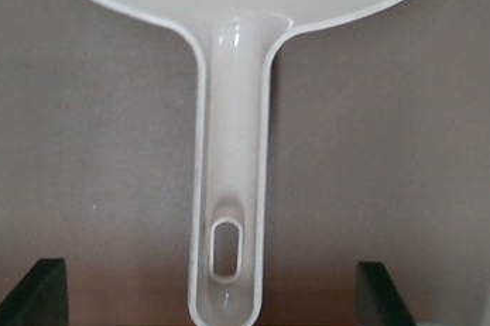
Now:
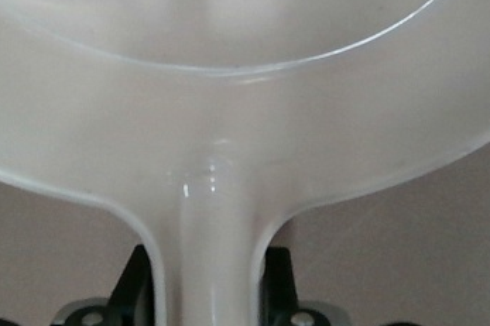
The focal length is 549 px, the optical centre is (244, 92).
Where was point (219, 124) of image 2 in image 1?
[248, 3]
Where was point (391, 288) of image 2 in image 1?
[359, 158]
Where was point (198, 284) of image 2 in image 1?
[237, 87]
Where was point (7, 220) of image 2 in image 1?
[79, 89]
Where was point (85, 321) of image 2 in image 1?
on the gripper
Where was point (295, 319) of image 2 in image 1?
on the gripper
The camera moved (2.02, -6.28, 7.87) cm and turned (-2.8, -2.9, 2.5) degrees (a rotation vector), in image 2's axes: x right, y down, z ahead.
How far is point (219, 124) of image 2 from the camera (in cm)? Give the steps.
Match in image 1: (248, 3)
Lens distortion: small
With the camera's turn undone = (248, 3) rotated by (2.8, 2.9, -2.5) degrees = (271, -26)
Disparity in y = -26 − 124 = -150 px
Pixels from centre = -26 − 92 = -118 px
Depth = (focal length × move down − pixels from centre × move ahead) ÷ disparity = (549 × (-6.28) − (-118) × 7.87) ÷ (-150) = (-3447.72 − (-928.66)) ÷ (-150) = -2519.06 ÷ (-150) = 16.8 cm
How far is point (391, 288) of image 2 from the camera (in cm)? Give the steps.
Match in image 1: (359, 158)
Lens distortion: small
With the camera's turn undone = (359, 158) rotated by (2.8, 2.9, -2.5) degrees = (390, 126)
Disparity in y = 126 − 288 = -162 px
Pixels from centre = 126 − 92 = 34 px
Depth = (focal length × move down − pixels from centre × move ahead) ÷ disparity = (549 × (-6.28) − 34 × 7.87) ÷ (-162) = (-3447.72 − 267.58) ÷ (-162) = -3715.3 ÷ (-162) = 22.9 cm
